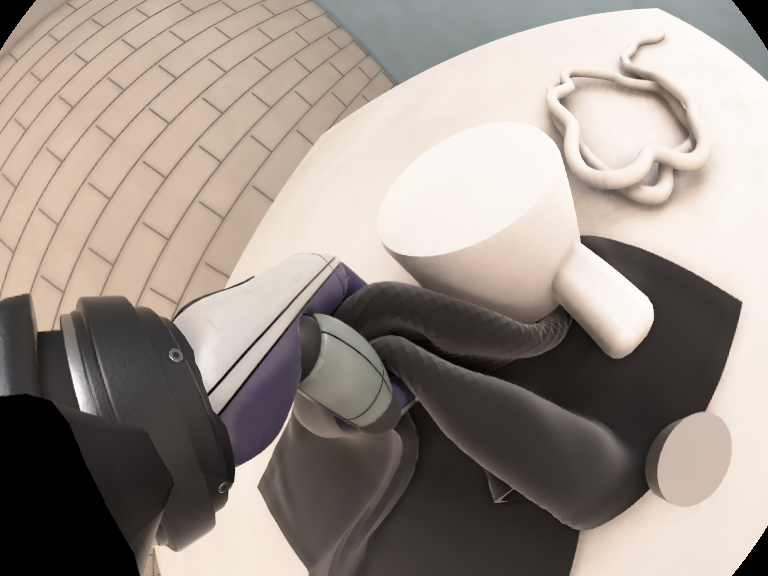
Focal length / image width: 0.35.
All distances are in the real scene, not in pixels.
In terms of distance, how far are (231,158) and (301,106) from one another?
51.0 centimetres

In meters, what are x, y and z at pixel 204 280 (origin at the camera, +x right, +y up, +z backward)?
(-0.724, 0.030, -0.934)

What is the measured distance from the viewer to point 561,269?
11.6 cm

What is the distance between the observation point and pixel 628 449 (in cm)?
7.9

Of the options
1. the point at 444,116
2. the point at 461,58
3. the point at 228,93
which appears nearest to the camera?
the point at 444,116

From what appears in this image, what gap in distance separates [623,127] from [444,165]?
21.2 centimetres

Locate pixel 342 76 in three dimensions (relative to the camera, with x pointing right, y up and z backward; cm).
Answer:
(-26.3, 133.9, -134.8)

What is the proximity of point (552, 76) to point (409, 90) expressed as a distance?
0.447m

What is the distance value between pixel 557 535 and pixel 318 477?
19.6cm

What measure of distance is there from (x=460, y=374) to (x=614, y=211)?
0.557 ft

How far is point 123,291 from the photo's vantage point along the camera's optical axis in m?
0.688

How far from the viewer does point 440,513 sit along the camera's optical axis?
0.127m

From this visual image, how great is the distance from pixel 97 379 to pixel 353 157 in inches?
24.06

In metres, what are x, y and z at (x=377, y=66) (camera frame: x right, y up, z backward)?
(-0.048, 1.648, -1.558)

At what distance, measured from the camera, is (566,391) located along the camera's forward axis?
12.1cm

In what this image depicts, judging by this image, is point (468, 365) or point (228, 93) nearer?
point (468, 365)

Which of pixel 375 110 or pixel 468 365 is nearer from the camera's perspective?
pixel 468 365

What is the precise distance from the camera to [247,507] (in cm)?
23.8

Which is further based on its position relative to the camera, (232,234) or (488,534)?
(232,234)

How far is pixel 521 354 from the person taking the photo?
12.2 centimetres

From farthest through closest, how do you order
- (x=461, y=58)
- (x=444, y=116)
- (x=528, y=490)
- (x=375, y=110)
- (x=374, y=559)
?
(x=375, y=110), (x=461, y=58), (x=444, y=116), (x=374, y=559), (x=528, y=490)

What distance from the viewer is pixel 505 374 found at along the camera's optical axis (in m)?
0.143

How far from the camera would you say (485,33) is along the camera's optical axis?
1081 millimetres
